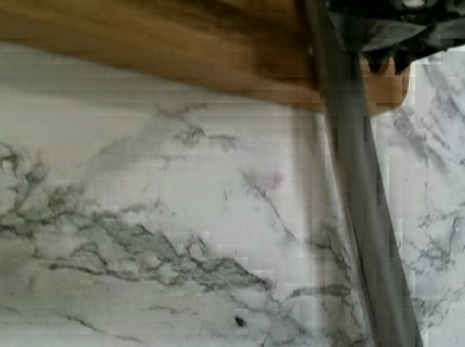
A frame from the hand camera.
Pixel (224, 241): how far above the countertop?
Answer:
~0.0in
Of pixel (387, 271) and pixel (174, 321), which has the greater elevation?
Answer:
Pixel (387, 271)
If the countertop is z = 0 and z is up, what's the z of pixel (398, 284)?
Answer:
~1.5in
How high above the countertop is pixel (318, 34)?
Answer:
~1.1in
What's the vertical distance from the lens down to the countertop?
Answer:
~6.2in
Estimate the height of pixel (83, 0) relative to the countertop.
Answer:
~0.7in
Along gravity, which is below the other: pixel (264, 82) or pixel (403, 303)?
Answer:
Pixel (264, 82)
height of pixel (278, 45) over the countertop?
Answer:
~0.8in
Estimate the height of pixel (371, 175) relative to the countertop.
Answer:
~1.4in
